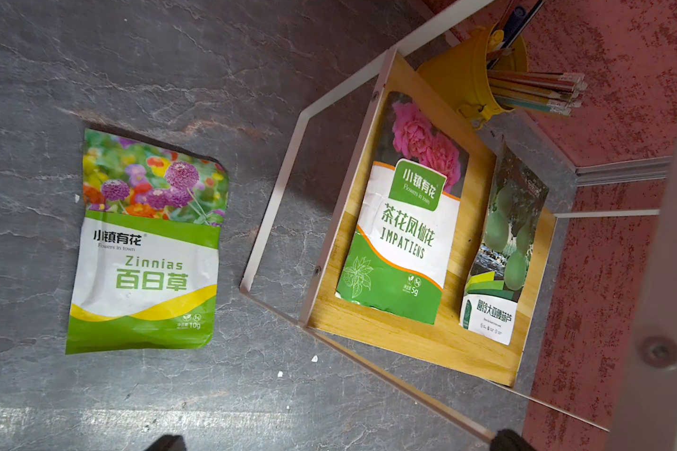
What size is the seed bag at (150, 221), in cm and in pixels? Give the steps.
Actual span ≈ 17.3 cm
Edges: (140, 347), (157, 147)
Span in the image = √((157 − 140)² + (347 − 147)²) = 201 px
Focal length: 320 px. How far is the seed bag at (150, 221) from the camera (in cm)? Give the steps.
Depth = focal length × actual span / span in the image = 320 × 17.3 / 201 = 27.5 cm
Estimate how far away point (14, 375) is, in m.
0.258
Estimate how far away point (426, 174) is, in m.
0.249
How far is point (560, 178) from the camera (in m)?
0.711
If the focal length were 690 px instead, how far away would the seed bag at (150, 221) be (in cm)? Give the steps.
Depth = focal length × actual span / span in the image = 690 × 17.3 / 201 = 59.4 cm
